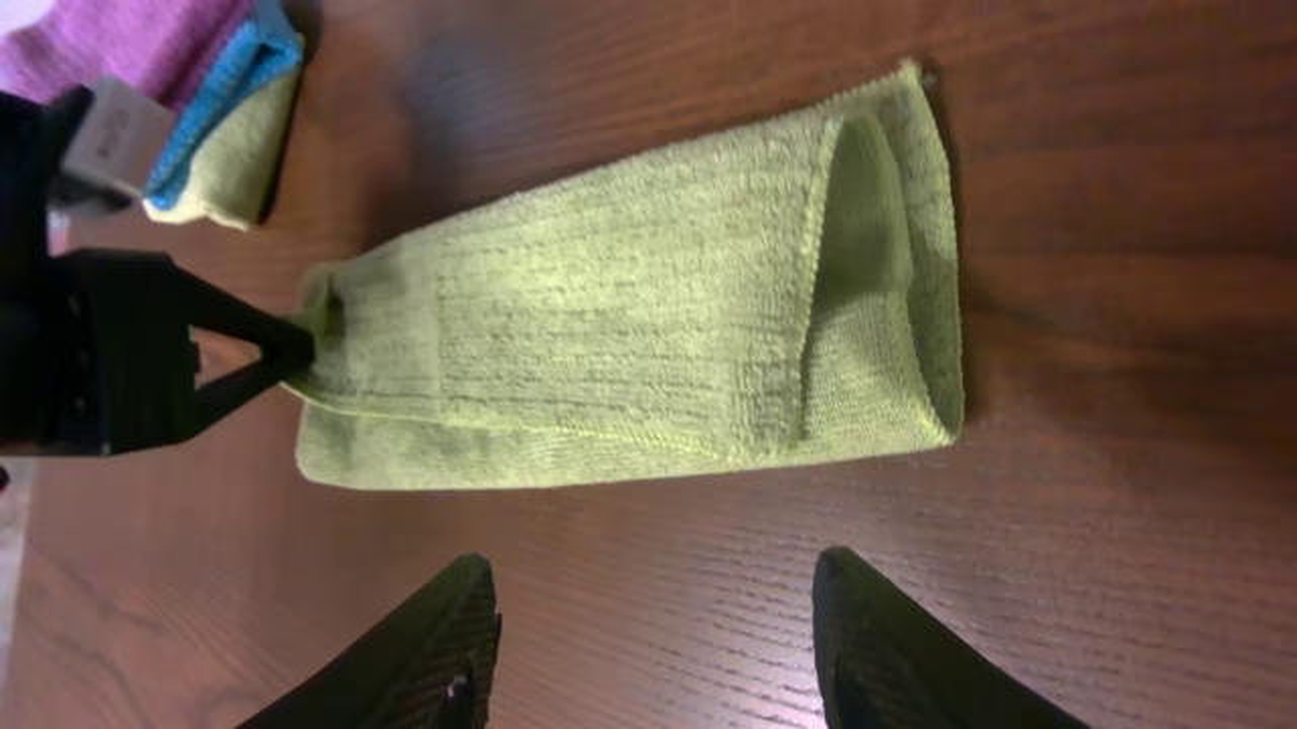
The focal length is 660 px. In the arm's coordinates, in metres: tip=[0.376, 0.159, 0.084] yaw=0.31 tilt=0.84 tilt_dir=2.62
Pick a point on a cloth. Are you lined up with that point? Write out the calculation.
Cloth: pixel (677, 316)
Where the gripper would land if it went straight down: (861, 544)
Error right in the image ≈ -0.039 m
Error up in the image ≈ 0.060 m
Image right, in the arm's axes = (cos(yaw), sin(yaw)) = (cos(0.31), sin(0.31)) = (0.952, 0.305)
Image up, in the arm's axes = (-sin(yaw), cos(yaw)) = (-0.305, 0.952)
Move = error right × image right + error up × image up = -0.039 × (0.952, 0.305) + 0.060 × (-0.305, 0.952) = (-0.055, 0.045) m
Target = tip + move = (0.376, 0.159) + (-0.055, 0.045) = (0.321, 0.204) m
Length of the move = √((-0.055)² + 0.045²) = 0.071 m
Lined up (within 0.02 m)? 0.071 ≥ 0.02, so no
